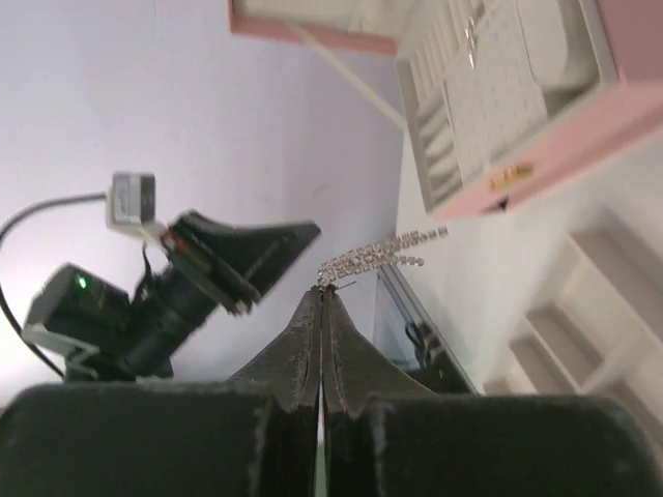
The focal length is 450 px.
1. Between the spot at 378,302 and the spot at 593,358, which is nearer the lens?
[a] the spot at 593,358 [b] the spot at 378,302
[a] the spot at 593,358
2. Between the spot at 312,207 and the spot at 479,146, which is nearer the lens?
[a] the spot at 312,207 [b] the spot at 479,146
[b] the spot at 479,146
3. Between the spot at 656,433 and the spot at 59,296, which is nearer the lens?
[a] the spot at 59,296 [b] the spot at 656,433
[b] the spot at 656,433
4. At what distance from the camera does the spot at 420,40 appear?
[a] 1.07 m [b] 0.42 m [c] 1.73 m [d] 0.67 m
[b] 0.42 m
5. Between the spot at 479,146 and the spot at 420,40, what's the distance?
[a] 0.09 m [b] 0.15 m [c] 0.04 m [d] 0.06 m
[b] 0.15 m
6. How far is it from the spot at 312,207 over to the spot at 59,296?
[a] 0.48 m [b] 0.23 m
[a] 0.48 m
